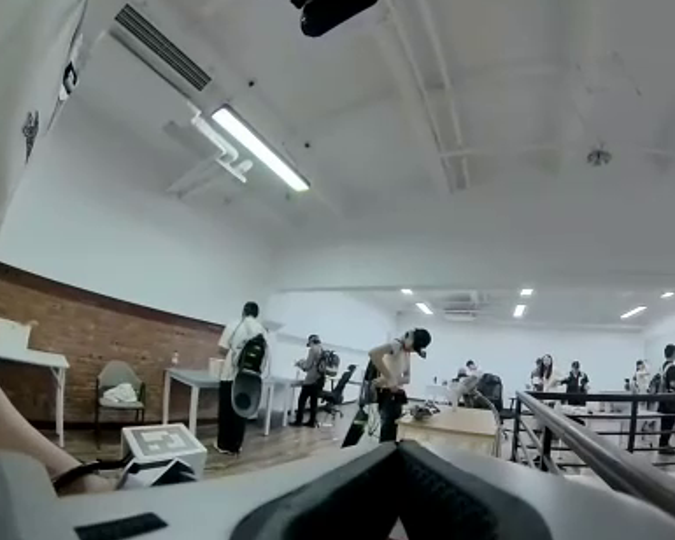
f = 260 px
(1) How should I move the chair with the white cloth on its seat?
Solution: Take the cloth off first, then lift the chair by its frame with both hands.
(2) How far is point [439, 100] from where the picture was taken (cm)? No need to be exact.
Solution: 217 centimeters
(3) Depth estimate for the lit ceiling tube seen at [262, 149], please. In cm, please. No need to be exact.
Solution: 239 centimeters
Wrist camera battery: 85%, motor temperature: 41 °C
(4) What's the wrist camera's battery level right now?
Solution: The wrist camera's battery is at 85%.
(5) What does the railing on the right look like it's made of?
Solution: It appears to be made of dark painted metal.
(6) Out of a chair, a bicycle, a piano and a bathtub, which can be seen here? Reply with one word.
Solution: Chair
